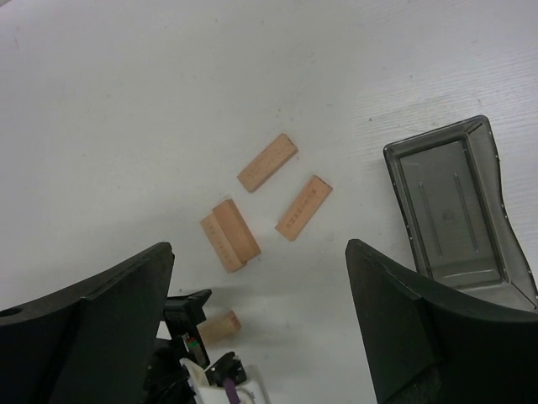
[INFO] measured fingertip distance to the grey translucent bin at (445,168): 9.9 inches.
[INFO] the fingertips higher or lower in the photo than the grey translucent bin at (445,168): Lower.
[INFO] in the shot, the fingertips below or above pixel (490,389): Above.
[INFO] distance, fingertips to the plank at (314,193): 8.6 inches.
